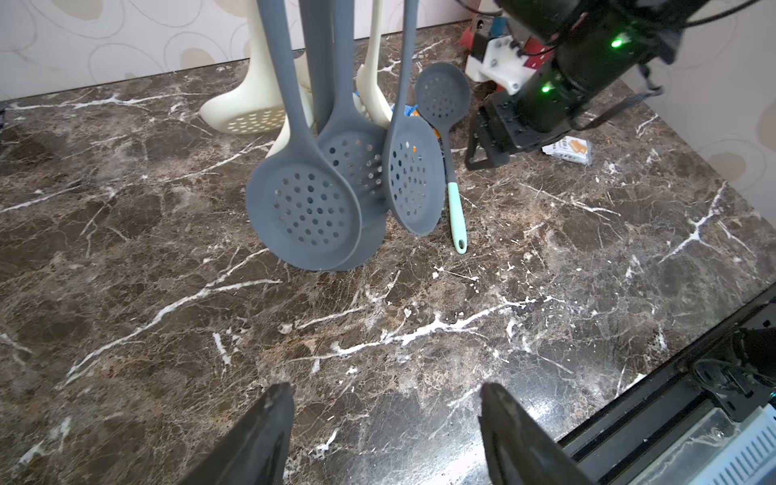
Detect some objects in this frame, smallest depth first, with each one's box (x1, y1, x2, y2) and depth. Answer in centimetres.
- cream slotted spoon: [200, 0, 312, 151]; 23.0 cm
- gray slotted spoon: [246, 0, 361, 270]; 24.0 cm
- gray slotted spoon: [318, 0, 388, 270]; 24.2 cm
- gray slotted spoon: [382, 0, 445, 236]; 26.9 cm
- skimmer with mint handle: [414, 63, 471, 254]; 48.6 cm

